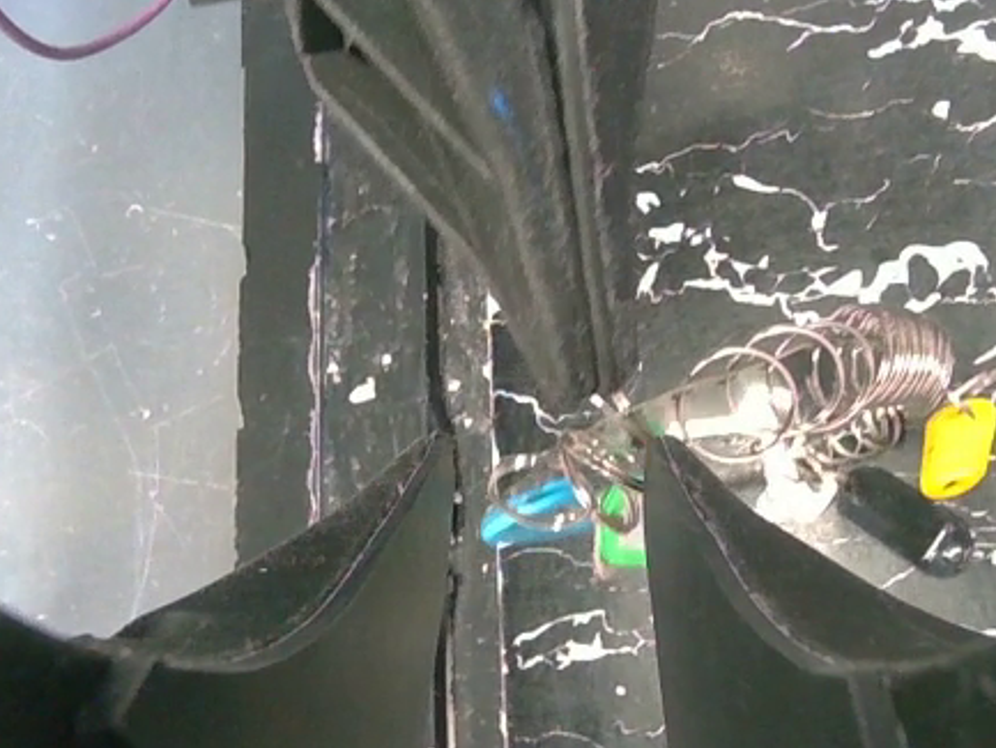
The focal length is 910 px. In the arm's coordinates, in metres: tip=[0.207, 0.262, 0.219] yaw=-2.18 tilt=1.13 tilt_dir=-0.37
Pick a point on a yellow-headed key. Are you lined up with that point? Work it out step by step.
Yellow-headed key: pixel (958, 445)
Going straight down, the gripper lands at: (806, 497)
Error right in the image ≈ 0.052 m
Error up in the image ≈ 0.014 m
Image right, in the arm's axes = (cos(yaw), sin(yaw)) = (cos(-2.18), sin(-2.18)) = (-0.572, -0.820)
Image up, in the arm's axes = (-sin(yaw), cos(yaw)) = (0.820, -0.572)
Move = error right × image right + error up × image up = 0.052 × (-0.572, -0.820) + 0.014 × (0.820, -0.572) = (-0.018, -0.051) m
Goal = tip + move = (0.207, 0.262) + (-0.018, -0.051) = (0.189, 0.211) m
Length of the move = √((-0.018)² + (-0.051)²) = 0.054 m
Lined up (within 0.02 m)? 0.054 ≥ 0.02, so no
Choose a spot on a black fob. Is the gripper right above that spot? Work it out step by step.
Black fob: pixel (889, 514)
Going straight down, the gripper lands at: (806, 497)
Error right in the image ≈ 0.028 m
Error up in the image ≈ -0.006 m
Image right, in the arm's axes = (cos(yaw), sin(yaw)) = (cos(-2.18), sin(-2.18)) = (-0.572, -0.820)
Image up, in the arm's axes = (-sin(yaw), cos(yaw)) = (0.820, -0.572)
Move = error right × image right + error up × image up = 0.028 × (-0.572, -0.820) + (-0.006) × (0.820, -0.572) = (-0.021, -0.020) m
Goal = tip + move = (0.207, 0.262) + (-0.021, -0.020) = (0.186, 0.242) m
Length of the move = √((-0.021)² + (-0.020)²) = 0.029 m
Lined up (within 0.02 m)? 0.029 ≥ 0.02, so no
